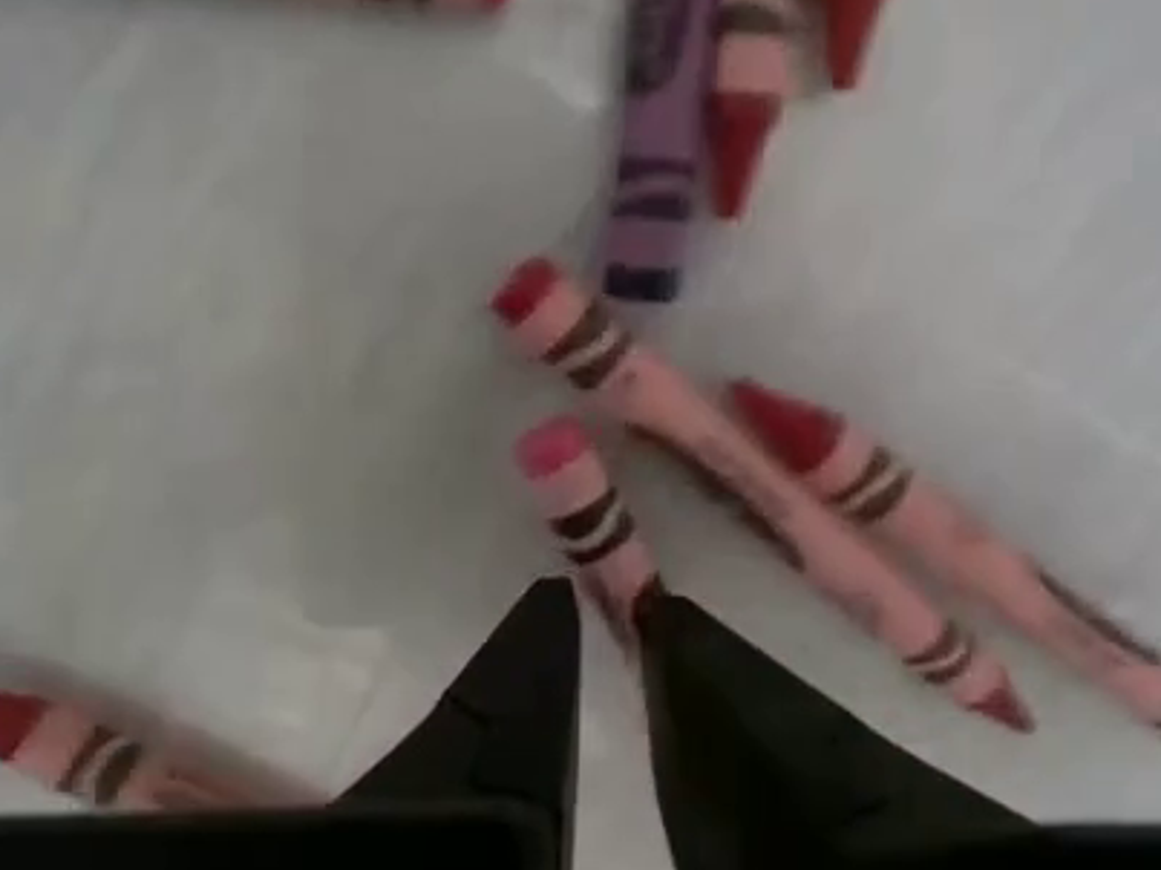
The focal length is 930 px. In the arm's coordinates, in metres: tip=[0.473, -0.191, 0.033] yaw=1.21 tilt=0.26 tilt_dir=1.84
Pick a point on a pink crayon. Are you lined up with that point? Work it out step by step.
Pink crayon: at (586, 517)
Spot straight below the gripper: (621, 616)
Gap right in the picture ≈ -0.005 m
Gap up in the picture ≈ 0.013 m
Picture right, in the arm's axes = (cos(yaw), sin(yaw)) = (cos(1.21), sin(1.21)) = (0.353, 0.936)
Picture up, in the arm's axes = (-sin(yaw), cos(yaw)) = (-0.936, 0.353)
Move = gap right × picture right + gap up × picture up = -0.005 × (0.353, 0.936) + 0.013 × (-0.936, 0.353) = (-0.014, 0.000) m
Goal = tip + move = (0.473, -0.191) + (-0.014, 0.000) = (0.459, -0.191) m
Distance to move = √((-0.014)² + 0.000²) = 0.014 m
Lined up (within 0.02 m)? 0.014 < 0.02, so yes
